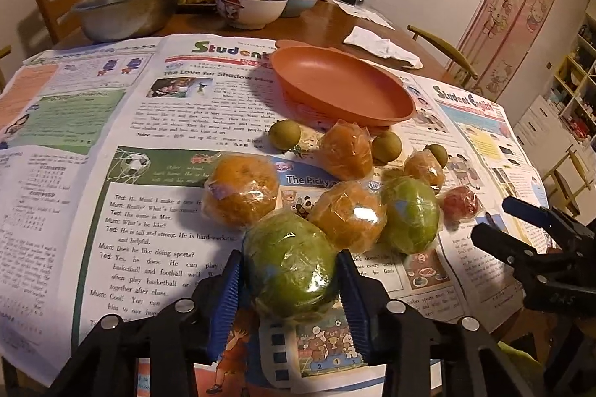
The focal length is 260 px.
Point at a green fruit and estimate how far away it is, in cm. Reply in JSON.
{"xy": [290, 258], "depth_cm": 10.1}
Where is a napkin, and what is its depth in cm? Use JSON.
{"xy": [362, 38], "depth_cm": 43.1}
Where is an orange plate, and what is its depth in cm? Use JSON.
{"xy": [332, 82], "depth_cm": 26.5}
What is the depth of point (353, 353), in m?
0.11
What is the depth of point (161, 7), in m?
0.25
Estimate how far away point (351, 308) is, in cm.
8.9
